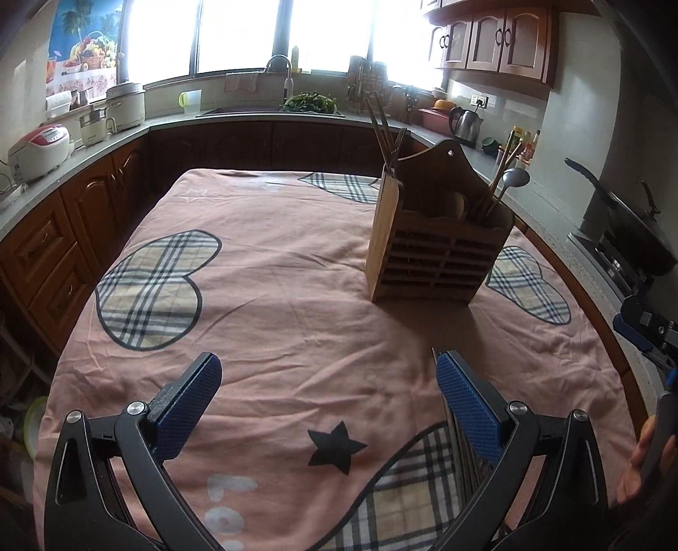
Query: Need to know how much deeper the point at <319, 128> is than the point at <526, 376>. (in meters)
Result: roughly 0.940m
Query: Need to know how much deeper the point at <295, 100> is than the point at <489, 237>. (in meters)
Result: roughly 1.035m
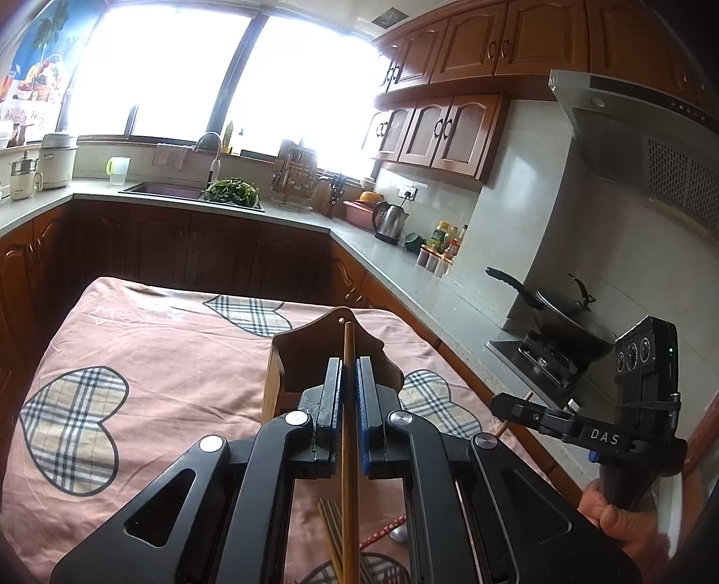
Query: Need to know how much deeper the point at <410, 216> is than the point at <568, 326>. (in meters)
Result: roughly 1.185m
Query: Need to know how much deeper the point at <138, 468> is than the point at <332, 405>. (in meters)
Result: roughly 0.106m
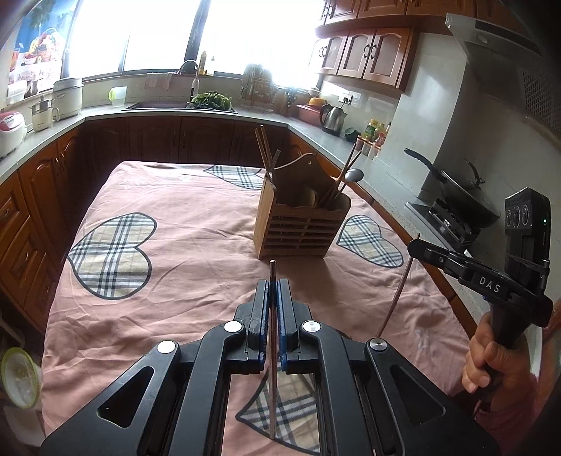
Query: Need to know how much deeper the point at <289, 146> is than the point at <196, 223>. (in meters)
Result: roughly 0.939m
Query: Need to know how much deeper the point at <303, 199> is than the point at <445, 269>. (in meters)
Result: roughly 0.228m
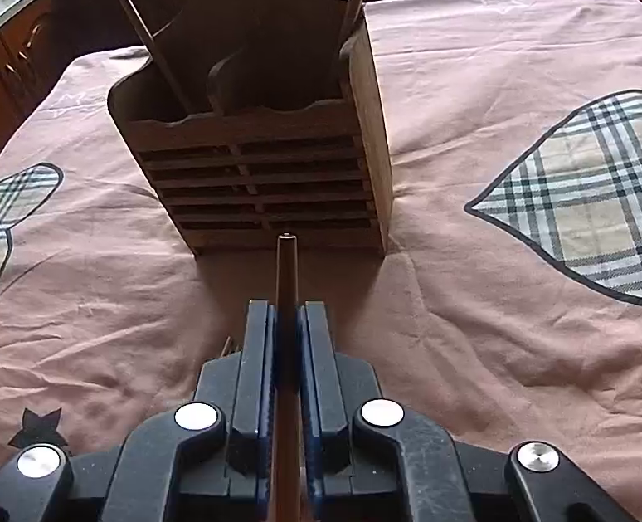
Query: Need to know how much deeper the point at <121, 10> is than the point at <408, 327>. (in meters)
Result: roughly 1.102m
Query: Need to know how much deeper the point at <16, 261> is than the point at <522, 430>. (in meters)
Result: roughly 0.171m
